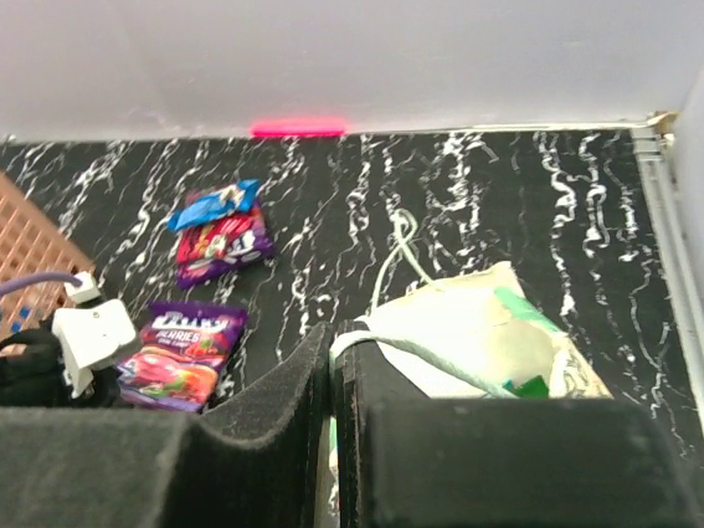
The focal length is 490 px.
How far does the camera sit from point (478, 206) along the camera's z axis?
64.4 cm

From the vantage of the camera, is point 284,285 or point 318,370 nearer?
point 318,370

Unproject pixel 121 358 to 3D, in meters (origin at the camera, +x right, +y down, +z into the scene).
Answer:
(-0.176, 0.072, 0.373)

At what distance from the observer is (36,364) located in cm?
37.9

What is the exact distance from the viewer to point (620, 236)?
1.904ft

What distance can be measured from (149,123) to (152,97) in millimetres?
55

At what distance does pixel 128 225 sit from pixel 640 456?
794mm

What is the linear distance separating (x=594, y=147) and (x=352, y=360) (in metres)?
0.68

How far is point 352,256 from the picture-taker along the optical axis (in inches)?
24.90

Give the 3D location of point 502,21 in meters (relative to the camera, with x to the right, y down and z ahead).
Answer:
(0.194, -0.313, 0.627)

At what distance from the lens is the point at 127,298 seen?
65.4 cm

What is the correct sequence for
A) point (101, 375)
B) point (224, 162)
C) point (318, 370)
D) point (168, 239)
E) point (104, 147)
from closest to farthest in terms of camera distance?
point (318, 370) → point (101, 375) → point (168, 239) → point (224, 162) → point (104, 147)

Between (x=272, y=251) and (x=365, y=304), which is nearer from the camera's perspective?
(x=365, y=304)

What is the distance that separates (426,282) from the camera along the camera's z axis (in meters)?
0.59

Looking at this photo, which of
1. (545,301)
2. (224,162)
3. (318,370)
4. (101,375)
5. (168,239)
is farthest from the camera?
(224,162)

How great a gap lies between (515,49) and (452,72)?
0.09 meters

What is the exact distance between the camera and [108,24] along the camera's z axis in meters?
0.73

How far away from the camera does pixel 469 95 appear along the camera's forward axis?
71.5 centimetres

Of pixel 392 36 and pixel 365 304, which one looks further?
pixel 392 36

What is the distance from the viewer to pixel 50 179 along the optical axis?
0.84 meters

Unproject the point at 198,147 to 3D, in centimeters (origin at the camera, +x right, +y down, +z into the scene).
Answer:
(-25.6, -19.4, 82.2)

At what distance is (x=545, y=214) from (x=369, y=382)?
58.7cm

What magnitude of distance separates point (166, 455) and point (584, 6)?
2.353 feet
